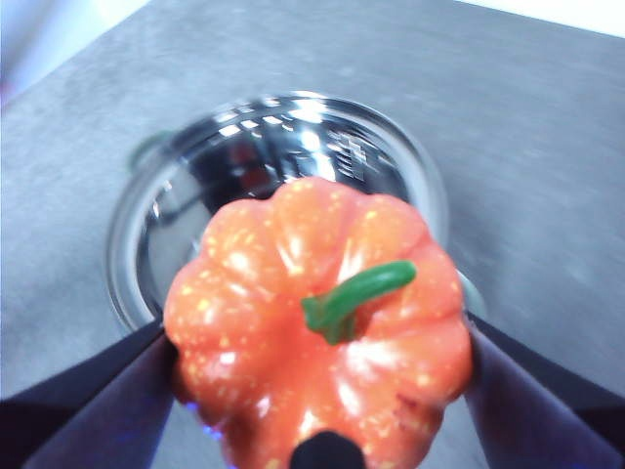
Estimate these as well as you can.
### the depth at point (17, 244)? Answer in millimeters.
506

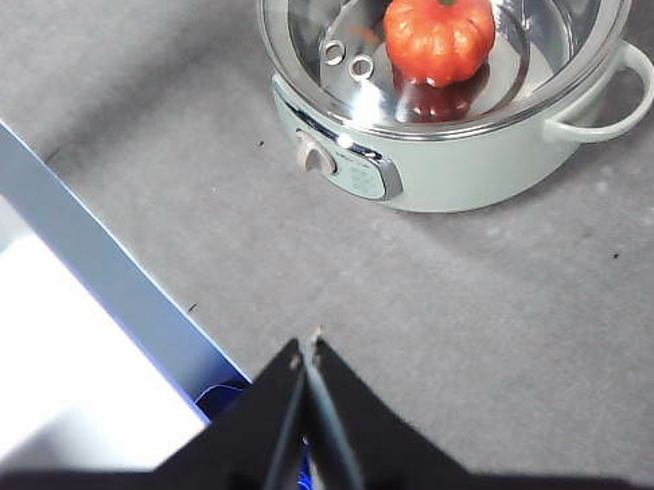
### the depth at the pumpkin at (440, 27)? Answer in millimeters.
423

